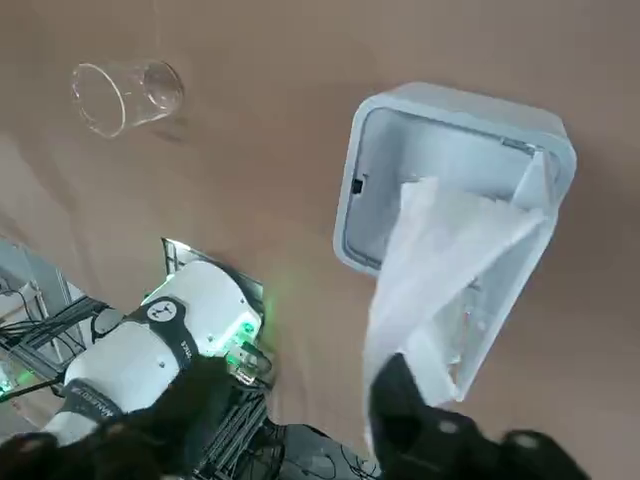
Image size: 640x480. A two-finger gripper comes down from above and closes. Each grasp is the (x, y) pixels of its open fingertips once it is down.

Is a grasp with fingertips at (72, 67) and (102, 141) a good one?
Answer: No

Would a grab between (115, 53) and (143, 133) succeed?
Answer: Yes

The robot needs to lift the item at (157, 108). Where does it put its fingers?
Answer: [[107, 56], [136, 135]]

